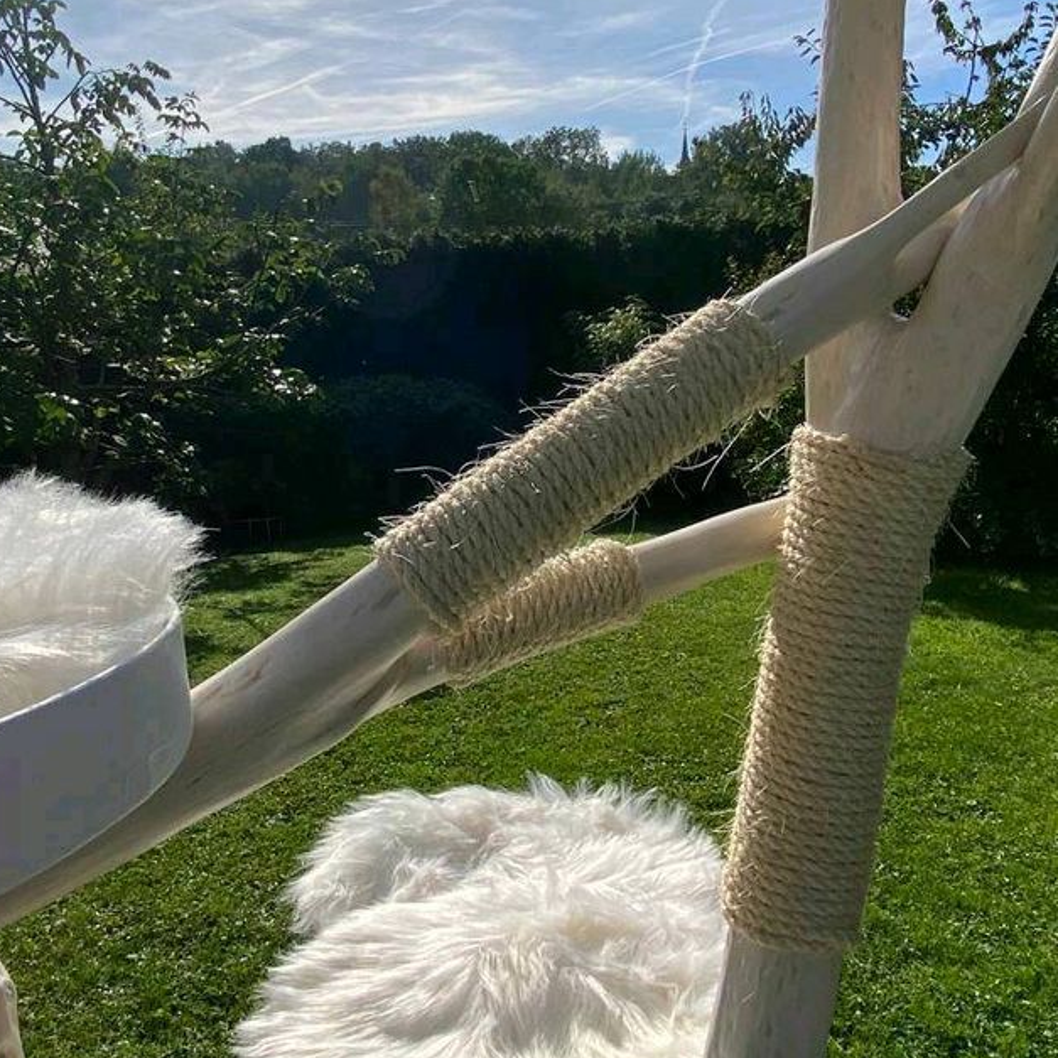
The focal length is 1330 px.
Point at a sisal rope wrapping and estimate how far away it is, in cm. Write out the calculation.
Location: (831, 689)
Endpoints: (780, 947), (876, 451)
Apparent span = √((876 - 780)² + (947 - 451)²) = 505 px
True span ≈ 33.0 cm
Distance = focal length × true span / apparent span = 1330 × 33.0 / 505 = 86.9 cm
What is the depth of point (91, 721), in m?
0.775
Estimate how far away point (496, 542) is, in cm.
82.9
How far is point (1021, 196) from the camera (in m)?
0.851
